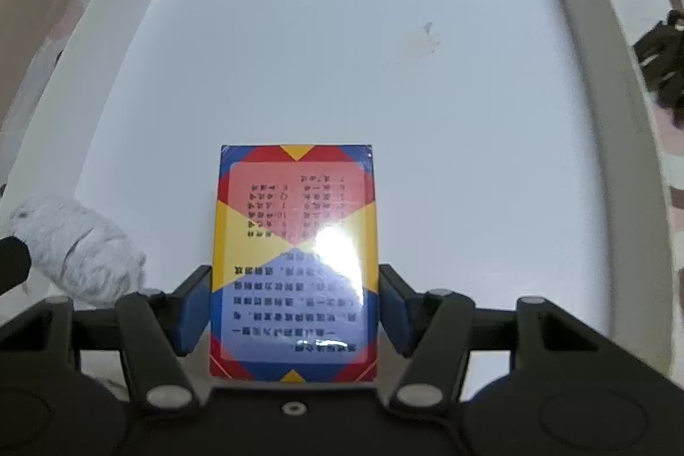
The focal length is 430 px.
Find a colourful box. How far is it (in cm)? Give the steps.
Position in the image: (296, 237)
Edges: (213, 261), (377, 264)
Apparent size = sqrt((377 - 213)^2 + (264 - 261)^2) = 164 px
Real size ≈ 5.3 cm
Depth = focal length * real size / apparent size = 430 * 5.3 / 164 = 13.9 cm
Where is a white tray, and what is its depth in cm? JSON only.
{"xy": [462, 43], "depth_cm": 22.7}
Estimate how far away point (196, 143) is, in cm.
24.5
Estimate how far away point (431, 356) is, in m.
0.066
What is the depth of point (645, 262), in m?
0.129
